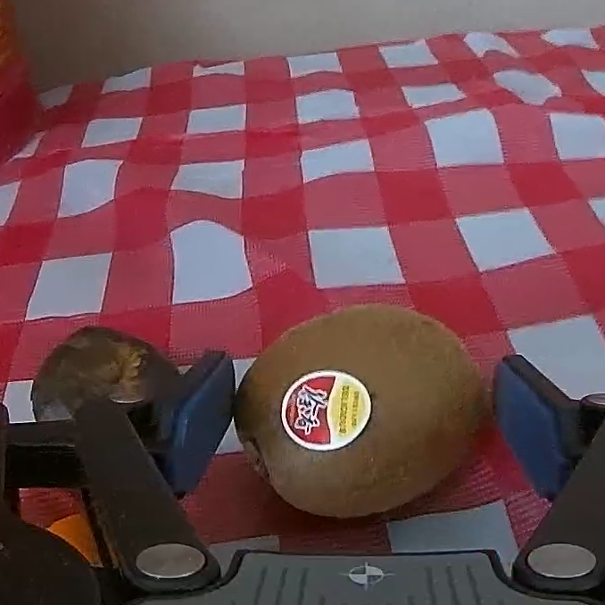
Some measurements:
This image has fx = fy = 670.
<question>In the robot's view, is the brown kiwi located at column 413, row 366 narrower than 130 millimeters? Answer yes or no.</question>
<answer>Yes</answer>
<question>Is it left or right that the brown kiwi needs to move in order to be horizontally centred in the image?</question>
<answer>Left</answer>
